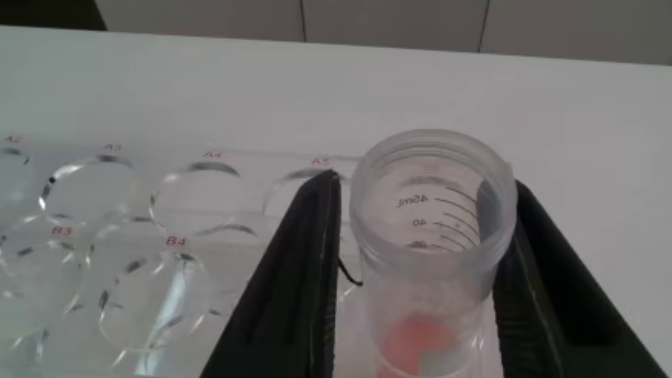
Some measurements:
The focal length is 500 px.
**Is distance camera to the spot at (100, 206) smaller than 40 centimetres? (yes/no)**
Yes

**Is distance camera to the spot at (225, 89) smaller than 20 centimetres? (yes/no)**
No

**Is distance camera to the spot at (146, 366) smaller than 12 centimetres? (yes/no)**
No

